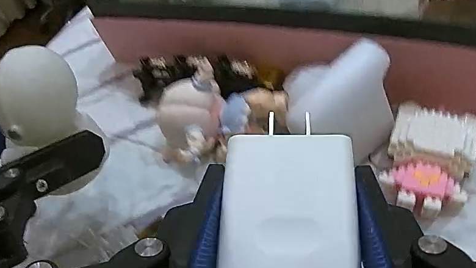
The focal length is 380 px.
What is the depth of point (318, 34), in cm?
19.3
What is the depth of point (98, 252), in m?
0.172
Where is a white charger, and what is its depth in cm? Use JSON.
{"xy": [288, 210], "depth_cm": 9.7}
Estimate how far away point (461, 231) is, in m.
0.150
